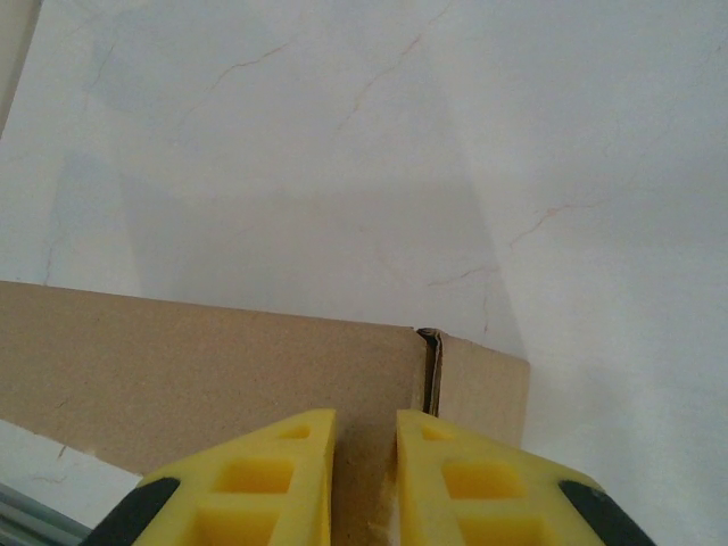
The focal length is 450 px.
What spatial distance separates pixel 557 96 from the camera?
0.266 meters

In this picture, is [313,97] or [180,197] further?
[180,197]

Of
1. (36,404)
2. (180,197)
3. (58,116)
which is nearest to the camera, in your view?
(36,404)

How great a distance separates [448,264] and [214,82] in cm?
29.4

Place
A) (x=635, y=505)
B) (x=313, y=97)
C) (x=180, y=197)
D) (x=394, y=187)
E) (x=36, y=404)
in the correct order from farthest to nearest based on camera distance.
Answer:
(x=180, y=197), (x=313, y=97), (x=394, y=187), (x=635, y=505), (x=36, y=404)

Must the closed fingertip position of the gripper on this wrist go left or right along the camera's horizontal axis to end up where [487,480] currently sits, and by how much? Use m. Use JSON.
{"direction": "right", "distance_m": 0.019}

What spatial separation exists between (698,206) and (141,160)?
0.451m

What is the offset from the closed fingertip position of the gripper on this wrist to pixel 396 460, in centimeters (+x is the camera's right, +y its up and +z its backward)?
(0.6, -0.4, 0.3)

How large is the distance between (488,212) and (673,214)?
9.4cm

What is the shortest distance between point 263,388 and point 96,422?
0.070 meters

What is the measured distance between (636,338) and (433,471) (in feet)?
0.654

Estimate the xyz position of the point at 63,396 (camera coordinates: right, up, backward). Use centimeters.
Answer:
(-10.5, -4.3, -15.5)

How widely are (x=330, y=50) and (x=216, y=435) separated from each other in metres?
0.327

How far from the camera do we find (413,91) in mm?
313

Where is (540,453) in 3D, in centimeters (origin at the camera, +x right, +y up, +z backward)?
(9.2, -9.3, -22.8)

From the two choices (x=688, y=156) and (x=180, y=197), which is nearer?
(x=688, y=156)

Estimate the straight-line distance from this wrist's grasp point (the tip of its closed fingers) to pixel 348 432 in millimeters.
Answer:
6

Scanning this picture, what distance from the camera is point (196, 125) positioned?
0.414m

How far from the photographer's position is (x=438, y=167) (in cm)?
29.1

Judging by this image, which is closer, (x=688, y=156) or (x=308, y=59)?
(x=688, y=156)

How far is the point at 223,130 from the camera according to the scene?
395 mm

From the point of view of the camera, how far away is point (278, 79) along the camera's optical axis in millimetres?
377

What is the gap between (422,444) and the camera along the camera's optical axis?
7.5 cm

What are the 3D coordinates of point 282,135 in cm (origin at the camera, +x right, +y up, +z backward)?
(-6.4, 11.1, -36.1)

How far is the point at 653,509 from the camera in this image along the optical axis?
20.3 cm

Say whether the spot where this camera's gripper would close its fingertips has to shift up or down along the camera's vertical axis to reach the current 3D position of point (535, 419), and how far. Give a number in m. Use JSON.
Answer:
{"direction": "down", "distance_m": 0.043}

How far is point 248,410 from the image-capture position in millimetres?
114
